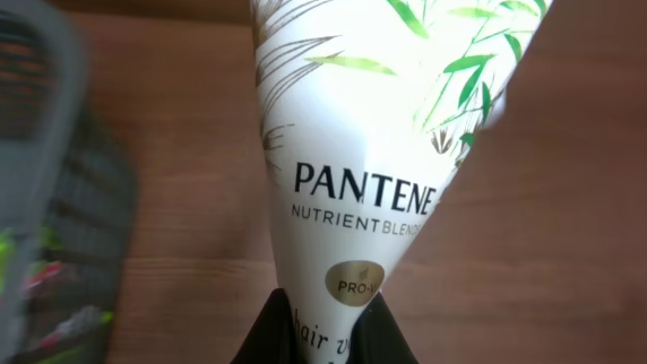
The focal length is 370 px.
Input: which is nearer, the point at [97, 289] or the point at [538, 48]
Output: point at [97, 289]
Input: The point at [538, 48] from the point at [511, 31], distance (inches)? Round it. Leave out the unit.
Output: 28
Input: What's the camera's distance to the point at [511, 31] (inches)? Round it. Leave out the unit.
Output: 3
